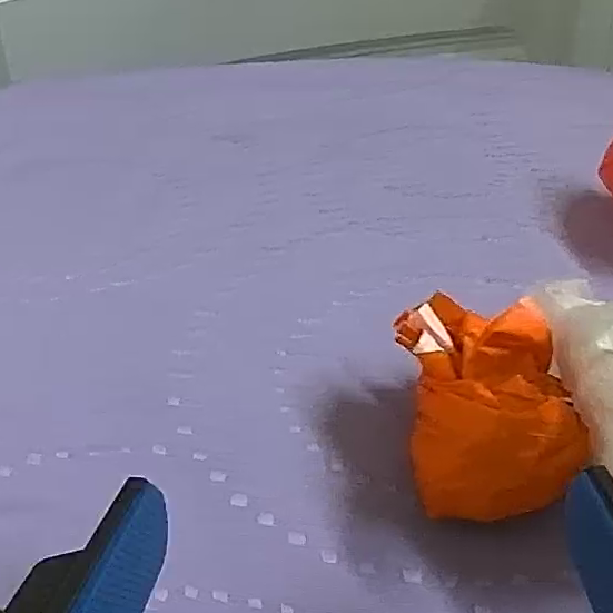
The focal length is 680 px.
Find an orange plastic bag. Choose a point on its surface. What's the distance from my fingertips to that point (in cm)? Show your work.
Where the fingertips would meet: at (362, 492), depth ≈ 13.1 cm
Orange plastic bag: at (500, 442), depth ≈ 14.1 cm
Forward = object depth - fingertip depth = 14.1 - 13.1 = 1.0 cm
Right of the fingertips ≈ 2.9 cm
Down from the fingertips ≈ -0.8 cm
Distance = sqrt(forward^2 + right^2 + down^2) = sqrt(1.0^2 + 2.9^2 + (-0.8)^2) = 3.2 cm
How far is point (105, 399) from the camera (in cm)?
18.2
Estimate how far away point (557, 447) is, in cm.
14.0
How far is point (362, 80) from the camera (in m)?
0.36
